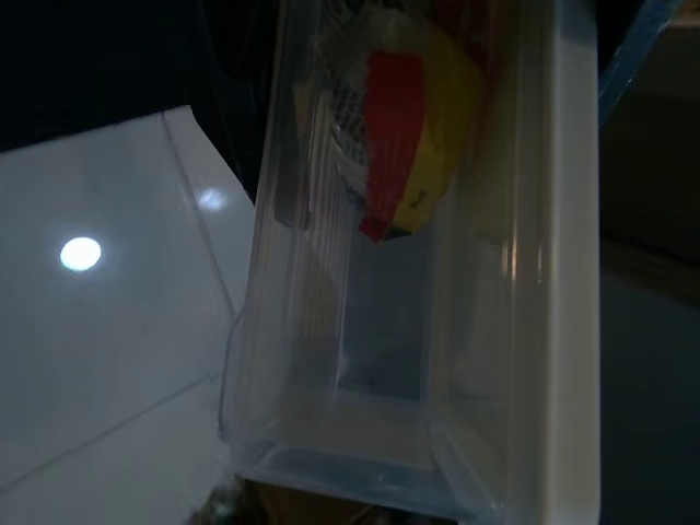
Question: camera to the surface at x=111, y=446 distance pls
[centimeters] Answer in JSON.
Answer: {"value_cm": 85.3}

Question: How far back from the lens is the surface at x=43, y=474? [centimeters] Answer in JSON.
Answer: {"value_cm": 79.9}

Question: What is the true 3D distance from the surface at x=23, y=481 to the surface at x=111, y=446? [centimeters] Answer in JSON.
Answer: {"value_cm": 14.4}

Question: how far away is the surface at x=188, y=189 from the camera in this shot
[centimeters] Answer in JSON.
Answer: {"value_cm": 78.0}

